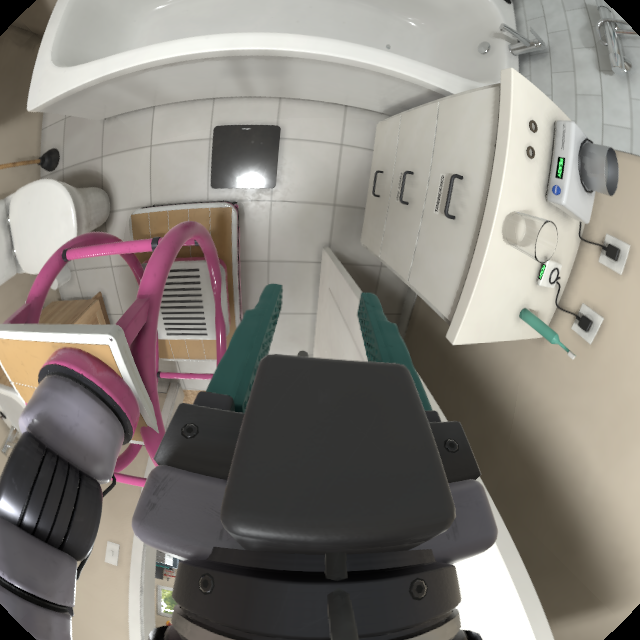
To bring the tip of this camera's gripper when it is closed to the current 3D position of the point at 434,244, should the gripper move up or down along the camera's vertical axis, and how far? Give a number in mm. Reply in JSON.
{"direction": "up", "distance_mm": 183}

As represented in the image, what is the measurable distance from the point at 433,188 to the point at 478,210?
191 millimetres

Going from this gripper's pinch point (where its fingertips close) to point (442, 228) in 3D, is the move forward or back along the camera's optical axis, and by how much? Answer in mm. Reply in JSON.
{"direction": "forward", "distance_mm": 398}

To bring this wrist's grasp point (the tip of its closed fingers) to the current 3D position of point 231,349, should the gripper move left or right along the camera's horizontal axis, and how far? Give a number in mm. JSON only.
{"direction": "left", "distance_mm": 36}

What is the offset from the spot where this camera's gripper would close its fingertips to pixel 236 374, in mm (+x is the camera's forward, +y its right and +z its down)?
(-81, -30, 33)

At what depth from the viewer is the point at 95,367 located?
0.788 feet

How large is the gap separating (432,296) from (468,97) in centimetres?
52.8

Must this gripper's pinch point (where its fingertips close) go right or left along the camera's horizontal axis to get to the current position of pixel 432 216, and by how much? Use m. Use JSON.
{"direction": "right", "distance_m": 0.298}

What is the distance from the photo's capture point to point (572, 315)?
48.9 cm

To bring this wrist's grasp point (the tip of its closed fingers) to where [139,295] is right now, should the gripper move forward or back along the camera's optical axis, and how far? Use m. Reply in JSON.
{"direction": "forward", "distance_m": 0.190}

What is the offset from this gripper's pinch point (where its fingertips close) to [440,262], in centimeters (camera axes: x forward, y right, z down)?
(41.9, 30.1, -13.1)

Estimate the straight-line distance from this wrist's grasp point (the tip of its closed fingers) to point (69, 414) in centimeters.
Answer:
32.3

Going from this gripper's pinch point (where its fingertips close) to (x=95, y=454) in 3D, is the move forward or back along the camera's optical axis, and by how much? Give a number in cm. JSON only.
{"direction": "forward", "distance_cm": 3.2}

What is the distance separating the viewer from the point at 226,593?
20 mm

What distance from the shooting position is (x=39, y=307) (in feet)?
1.046

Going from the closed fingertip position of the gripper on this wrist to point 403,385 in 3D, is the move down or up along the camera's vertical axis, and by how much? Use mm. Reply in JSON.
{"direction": "down", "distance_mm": 26}

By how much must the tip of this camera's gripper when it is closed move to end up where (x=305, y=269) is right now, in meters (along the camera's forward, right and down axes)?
(1.131, -0.075, -0.245)

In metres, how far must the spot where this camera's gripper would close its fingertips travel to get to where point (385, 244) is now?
0.811

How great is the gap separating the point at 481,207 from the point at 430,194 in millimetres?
206

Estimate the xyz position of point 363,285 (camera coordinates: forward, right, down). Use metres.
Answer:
(1.403, 0.241, -0.191)
